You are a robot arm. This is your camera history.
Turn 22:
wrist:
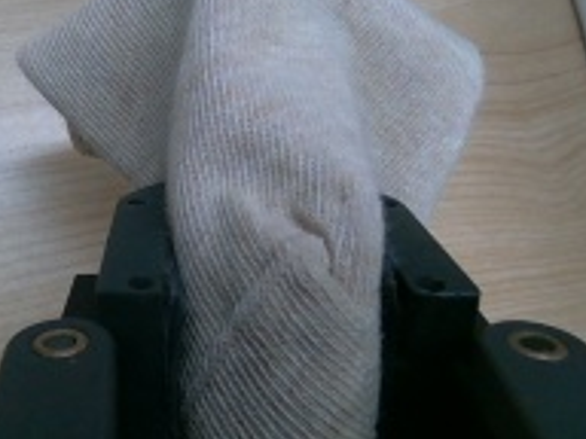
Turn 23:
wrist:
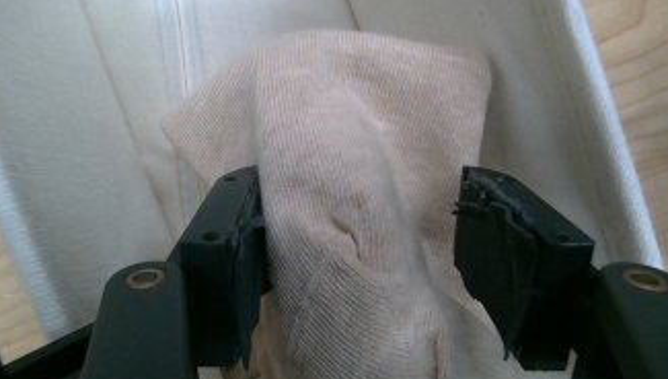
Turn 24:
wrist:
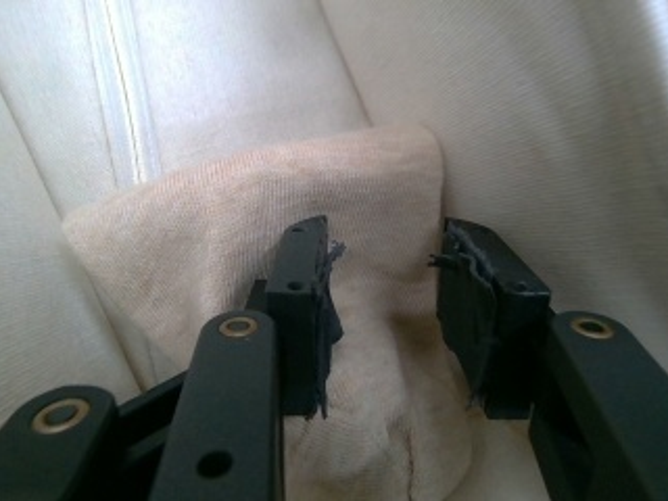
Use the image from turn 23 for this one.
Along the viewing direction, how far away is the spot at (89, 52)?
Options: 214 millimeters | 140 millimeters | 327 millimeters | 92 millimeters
140 millimeters
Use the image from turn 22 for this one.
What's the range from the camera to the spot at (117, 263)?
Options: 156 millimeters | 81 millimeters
81 millimeters
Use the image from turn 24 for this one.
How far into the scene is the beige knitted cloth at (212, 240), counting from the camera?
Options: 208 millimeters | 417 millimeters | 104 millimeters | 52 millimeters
104 millimeters
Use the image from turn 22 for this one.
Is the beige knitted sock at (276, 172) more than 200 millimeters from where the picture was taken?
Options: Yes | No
No
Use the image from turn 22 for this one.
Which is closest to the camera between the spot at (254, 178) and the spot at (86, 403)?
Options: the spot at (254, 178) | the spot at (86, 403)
the spot at (86, 403)
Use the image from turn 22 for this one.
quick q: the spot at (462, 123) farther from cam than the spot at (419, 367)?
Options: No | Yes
Yes
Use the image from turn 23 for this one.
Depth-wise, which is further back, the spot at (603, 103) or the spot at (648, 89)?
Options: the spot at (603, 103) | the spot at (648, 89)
the spot at (648, 89)
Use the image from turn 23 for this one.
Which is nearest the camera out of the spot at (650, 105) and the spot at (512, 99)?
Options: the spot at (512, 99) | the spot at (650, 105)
the spot at (512, 99)
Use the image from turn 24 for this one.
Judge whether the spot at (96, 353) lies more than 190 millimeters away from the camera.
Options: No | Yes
No
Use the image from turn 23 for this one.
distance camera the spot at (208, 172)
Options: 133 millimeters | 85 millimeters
133 millimeters
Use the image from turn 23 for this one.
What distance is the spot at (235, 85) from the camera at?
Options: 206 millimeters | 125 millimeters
125 millimeters
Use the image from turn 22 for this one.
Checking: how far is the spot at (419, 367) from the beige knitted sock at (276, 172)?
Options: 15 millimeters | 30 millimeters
30 millimeters
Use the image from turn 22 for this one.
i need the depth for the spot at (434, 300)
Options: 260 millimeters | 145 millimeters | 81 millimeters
81 millimeters
